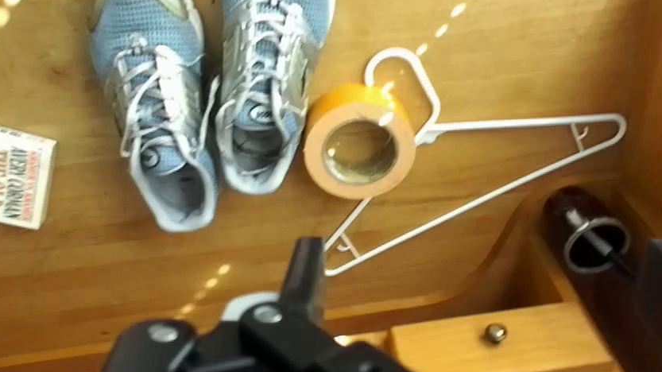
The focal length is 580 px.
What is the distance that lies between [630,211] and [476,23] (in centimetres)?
29.2

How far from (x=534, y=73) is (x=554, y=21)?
0.058 meters

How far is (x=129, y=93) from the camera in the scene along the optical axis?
53.3cm

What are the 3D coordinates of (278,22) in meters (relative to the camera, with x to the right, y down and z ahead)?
(-0.045, -0.142, 0.515)

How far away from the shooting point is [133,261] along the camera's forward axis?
736 millimetres

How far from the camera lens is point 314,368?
0.301 ft

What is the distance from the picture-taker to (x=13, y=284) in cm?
73.9

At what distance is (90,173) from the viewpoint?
664 millimetres

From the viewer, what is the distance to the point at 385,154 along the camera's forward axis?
0.650 metres

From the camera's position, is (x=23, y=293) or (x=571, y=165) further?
(x=23, y=293)

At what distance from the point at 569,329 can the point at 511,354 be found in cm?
7.0

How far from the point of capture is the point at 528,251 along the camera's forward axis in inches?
28.97

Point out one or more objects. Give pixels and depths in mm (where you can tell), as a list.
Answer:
- orange tape roll [400,148]: 623 mm
- white hanger [447,216]
- dark cup [560,215]: 675 mm
- small drawer [460,346]: 577 mm

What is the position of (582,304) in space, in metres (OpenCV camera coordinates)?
(0.280, 0.132, 0.631)

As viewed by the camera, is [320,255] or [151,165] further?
[151,165]

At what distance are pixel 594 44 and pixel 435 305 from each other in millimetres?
398

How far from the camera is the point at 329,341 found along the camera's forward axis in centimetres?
10.2

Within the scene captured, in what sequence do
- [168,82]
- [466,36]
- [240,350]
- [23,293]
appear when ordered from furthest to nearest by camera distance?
[23,293], [466,36], [168,82], [240,350]
